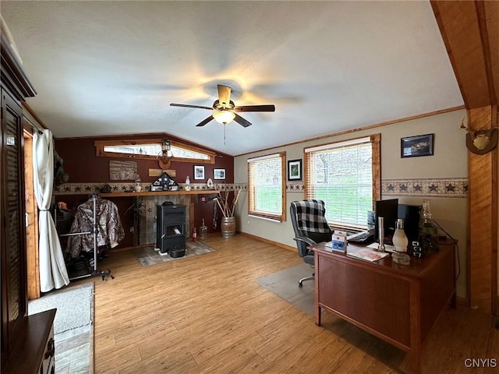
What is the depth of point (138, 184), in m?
4.42
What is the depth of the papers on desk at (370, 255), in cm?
179.7
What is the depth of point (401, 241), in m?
1.68
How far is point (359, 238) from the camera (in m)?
2.25
